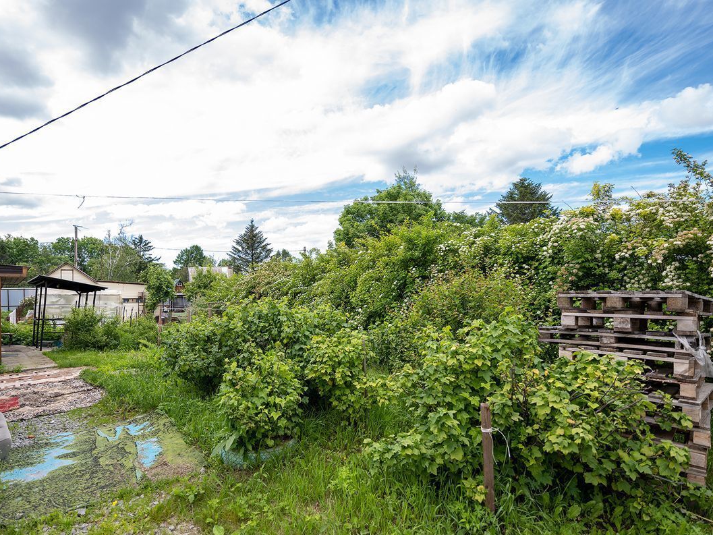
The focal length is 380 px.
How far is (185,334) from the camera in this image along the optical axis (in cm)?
540

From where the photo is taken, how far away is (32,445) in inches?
161

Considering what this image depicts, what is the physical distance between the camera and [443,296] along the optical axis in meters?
6.16

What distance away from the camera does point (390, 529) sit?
98.1 inches

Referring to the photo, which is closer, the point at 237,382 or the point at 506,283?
the point at 237,382

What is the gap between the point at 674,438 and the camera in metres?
2.94

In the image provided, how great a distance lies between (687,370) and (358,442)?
2.64 meters

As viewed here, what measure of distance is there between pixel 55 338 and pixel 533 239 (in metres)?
14.7

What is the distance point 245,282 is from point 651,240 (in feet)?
36.6

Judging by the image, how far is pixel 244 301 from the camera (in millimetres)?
5200

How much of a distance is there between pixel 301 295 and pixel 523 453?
348 inches

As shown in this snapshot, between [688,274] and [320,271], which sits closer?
[688,274]

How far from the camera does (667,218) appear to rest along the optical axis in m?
5.01

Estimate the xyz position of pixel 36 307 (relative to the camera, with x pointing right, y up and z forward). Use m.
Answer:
(-15.42, -1.92, 17.29)

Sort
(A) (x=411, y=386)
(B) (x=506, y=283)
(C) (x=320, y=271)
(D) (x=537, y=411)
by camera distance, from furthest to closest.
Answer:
(C) (x=320, y=271) > (B) (x=506, y=283) > (A) (x=411, y=386) > (D) (x=537, y=411)

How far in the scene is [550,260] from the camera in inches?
243

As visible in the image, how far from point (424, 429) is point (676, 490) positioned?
5.51 ft

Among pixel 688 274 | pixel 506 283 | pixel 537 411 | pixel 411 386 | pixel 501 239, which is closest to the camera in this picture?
pixel 537 411

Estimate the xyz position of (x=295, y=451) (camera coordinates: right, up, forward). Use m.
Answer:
(-0.58, -1.70, 3.50)

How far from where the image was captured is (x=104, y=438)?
14.0 ft

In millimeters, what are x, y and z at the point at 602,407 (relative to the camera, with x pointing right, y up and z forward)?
(1543, -884, 2555)

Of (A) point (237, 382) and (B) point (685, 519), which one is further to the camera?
(A) point (237, 382)

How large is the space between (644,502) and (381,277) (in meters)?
6.29
